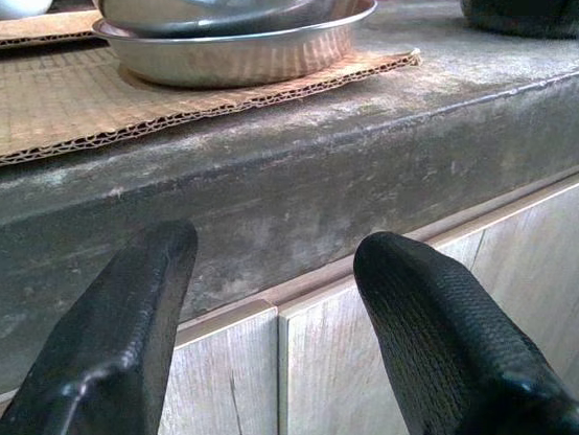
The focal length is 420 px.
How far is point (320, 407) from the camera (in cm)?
28.4
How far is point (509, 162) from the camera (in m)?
0.25
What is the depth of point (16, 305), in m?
0.15
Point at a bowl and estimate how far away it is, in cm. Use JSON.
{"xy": [267, 58], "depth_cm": 20.0}
